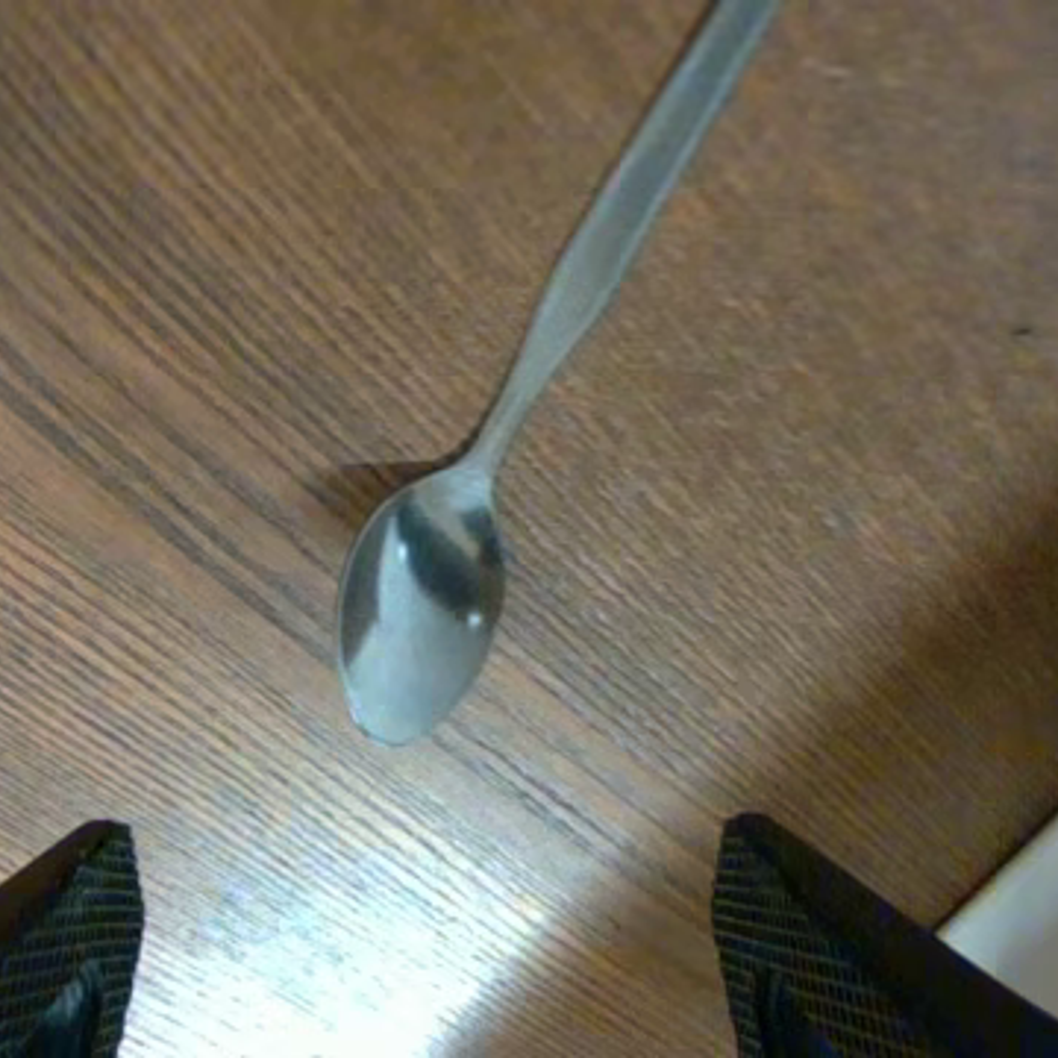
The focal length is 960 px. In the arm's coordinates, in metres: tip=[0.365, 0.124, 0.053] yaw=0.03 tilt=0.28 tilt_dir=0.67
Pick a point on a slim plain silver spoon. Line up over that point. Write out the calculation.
Slim plain silver spoon: at (421, 577)
Going straight down, the gripper lands at: (354, 664)
Error right in the picture ~ 0.010 m
Error up in the picture ~ 0.013 m
Picture right, in the arm's axes = (cos(yaw), sin(yaw)) = (cos(0.03), sin(0.03)) = (1.000, 0.030)
Picture up, in the arm's axes = (-sin(yaw), cos(yaw)) = (-0.030, 1.000)
Move = error right * picture right + error up * picture up = 0.010 * (1.000, 0.030) + 0.013 * (-0.030, 1.000) = (0.010, 0.013) m
Goal = tip + move = (0.365, 0.124) + (0.010, 0.013) = (0.375, 0.137) m
Length of the move = sqrt(0.010**2 + 0.013**2) = 0.016 m
Already lined up (within 0.02 m)? 0.016 < 0.02, so yes
